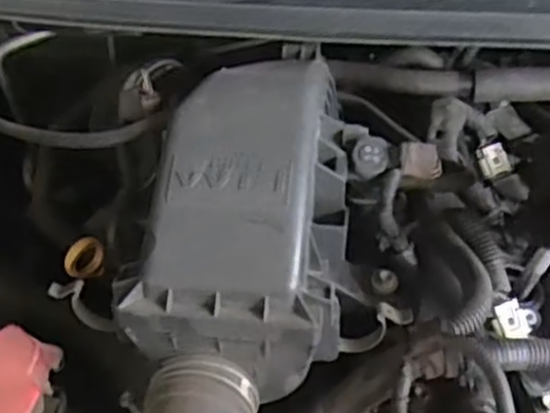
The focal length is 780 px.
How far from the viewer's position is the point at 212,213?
1.597 ft

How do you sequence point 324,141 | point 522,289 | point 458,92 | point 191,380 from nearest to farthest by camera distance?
point 191,380
point 324,141
point 522,289
point 458,92

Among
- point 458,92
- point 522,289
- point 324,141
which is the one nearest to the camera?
point 324,141

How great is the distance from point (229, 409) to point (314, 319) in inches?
3.08

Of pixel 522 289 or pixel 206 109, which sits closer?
pixel 206 109

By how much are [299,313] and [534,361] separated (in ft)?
0.52

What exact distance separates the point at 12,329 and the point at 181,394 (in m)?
0.12

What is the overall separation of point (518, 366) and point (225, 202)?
0.21m

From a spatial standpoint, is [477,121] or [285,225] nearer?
[285,225]

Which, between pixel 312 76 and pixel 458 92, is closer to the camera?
pixel 312 76

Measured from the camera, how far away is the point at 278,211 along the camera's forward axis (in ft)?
1.58

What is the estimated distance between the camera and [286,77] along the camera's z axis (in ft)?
1.72

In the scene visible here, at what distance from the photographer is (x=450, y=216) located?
572 millimetres

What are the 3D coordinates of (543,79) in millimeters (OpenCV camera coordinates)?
(218, -103, 642)

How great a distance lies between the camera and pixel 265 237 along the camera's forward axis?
478 mm

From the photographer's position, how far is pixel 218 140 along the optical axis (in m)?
0.50

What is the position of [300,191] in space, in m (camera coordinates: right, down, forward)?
(0.016, -0.009, 0.490)

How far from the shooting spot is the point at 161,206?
49.0 cm

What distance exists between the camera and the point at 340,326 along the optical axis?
50.9cm

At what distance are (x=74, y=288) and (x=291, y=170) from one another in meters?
0.16

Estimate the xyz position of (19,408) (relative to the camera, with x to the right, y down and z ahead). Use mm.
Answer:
(-158, 125, 474)

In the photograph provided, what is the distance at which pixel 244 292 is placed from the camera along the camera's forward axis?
18.60 inches

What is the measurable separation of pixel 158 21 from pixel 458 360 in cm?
30.6
